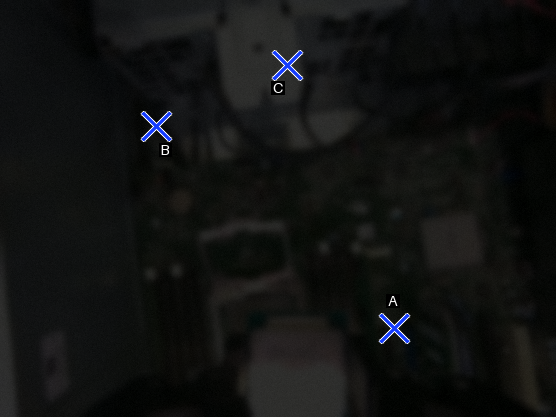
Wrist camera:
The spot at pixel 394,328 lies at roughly 27.5 centimeters from the camera.
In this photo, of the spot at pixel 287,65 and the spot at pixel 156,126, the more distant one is the spot at pixel 156,126.
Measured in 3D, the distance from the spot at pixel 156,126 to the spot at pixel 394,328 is 25.9 centimeters.
